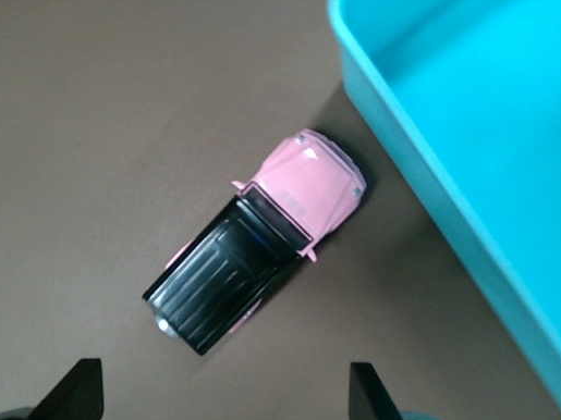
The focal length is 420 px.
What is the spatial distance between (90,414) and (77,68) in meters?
0.20

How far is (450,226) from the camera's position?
0.19 metres

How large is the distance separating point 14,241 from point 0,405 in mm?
112

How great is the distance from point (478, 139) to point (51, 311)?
275 millimetres

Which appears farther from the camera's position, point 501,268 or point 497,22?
point 497,22

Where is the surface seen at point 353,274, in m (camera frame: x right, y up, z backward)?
(0.042, -0.037, -0.244)

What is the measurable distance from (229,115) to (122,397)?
7.42 inches

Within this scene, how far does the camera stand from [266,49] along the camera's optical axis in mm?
241

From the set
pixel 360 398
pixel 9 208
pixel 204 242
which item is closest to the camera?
pixel 360 398

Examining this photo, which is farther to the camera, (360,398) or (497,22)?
(497,22)

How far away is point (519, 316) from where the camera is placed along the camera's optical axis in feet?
0.57

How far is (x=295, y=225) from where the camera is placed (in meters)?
0.21

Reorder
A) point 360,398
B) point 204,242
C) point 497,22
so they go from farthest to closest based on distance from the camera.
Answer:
point 497,22
point 204,242
point 360,398

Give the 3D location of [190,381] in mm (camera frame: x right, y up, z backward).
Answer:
(-56, -106, -255)

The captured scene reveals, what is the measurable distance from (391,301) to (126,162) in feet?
0.58

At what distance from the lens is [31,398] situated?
26.5 centimetres

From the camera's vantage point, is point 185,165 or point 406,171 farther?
point 185,165

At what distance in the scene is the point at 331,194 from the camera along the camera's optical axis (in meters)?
0.21

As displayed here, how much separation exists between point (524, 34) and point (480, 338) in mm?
166

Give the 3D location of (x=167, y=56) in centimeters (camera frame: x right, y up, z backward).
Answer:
(-6.7, 9.1, -24.6)

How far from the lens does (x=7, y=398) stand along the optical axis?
0.872ft

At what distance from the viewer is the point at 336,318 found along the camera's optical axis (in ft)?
0.81

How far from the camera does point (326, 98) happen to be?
0.24 meters
